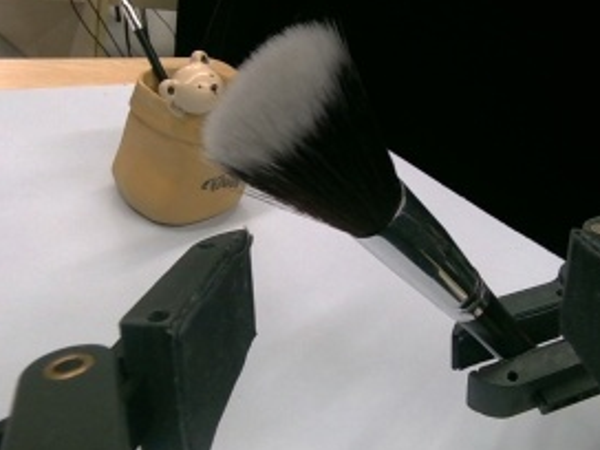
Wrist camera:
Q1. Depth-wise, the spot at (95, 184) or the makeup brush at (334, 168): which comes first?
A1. makeup brush at (334, 168)

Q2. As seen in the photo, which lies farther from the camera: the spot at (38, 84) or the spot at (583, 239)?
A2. spot at (38, 84)

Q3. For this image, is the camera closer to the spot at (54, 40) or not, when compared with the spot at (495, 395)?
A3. No

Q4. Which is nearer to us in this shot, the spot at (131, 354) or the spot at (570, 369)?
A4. spot at (131, 354)

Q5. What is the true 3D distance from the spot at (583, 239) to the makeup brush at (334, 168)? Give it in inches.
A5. 2.3

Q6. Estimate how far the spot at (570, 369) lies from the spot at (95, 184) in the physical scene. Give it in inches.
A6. 11.6

